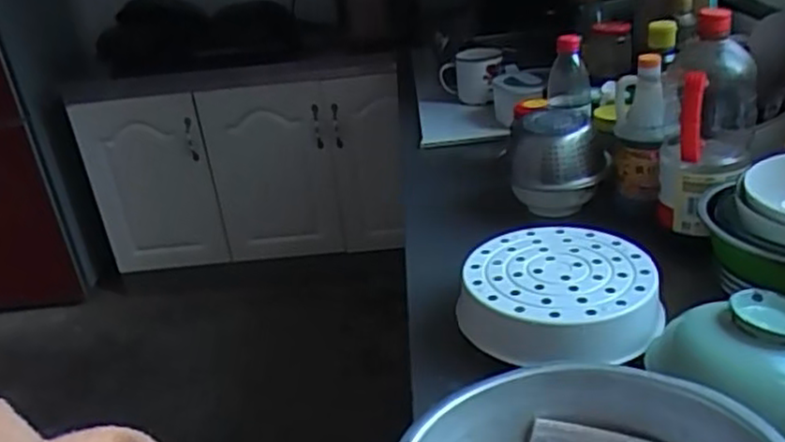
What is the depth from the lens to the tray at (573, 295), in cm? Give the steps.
Edges: (455, 308), (665, 309)
True size parallel to the image plane: about 22.2 cm
Apparent size = sqrt((665 - 455)^2 + (309 - 308)^2) = 210 px
Focal length: about 710 px
Distance from the camera = focal length * true size / apparent size = 710 * 22.2 / 210 = 75.1 cm
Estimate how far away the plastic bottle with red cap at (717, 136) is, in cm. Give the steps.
Edges: (716, 7), (702, 237)
True size parallel to the image plane: about 27.7 cm
Apparent size = sqrt((716 - 702)^2 + (237 - 7)^2) = 230 px
Distance from the camera = focal length * true size / apparent size = 710 * 27.7 / 230 = 85.5 cm
